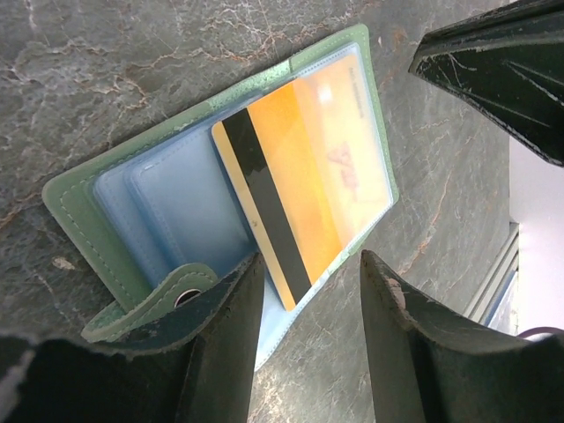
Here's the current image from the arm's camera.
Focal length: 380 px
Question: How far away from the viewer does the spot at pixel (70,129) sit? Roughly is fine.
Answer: 0.11 m

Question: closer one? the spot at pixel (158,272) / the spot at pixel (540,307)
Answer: the spot at pixel (158,272)

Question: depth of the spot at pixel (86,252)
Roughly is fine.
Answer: 0.12 m

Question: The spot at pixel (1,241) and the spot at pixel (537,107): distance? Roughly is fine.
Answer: 0.19 m

